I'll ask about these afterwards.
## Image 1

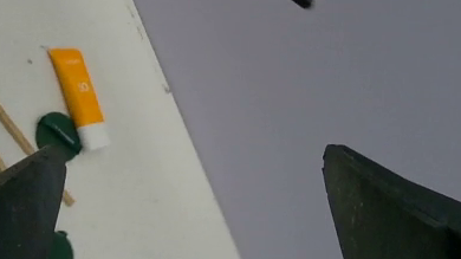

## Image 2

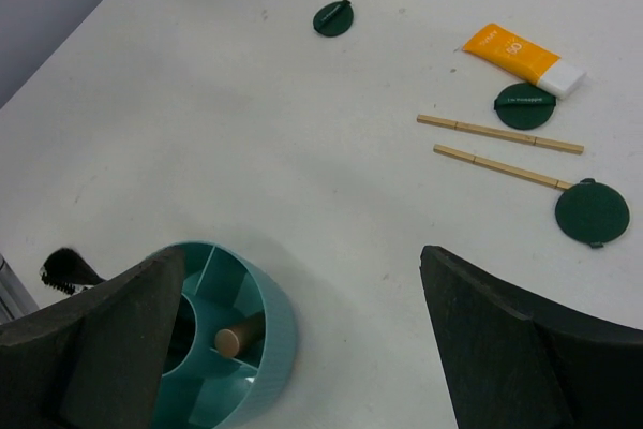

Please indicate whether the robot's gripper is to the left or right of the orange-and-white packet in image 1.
right

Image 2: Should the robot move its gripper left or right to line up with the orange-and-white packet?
right

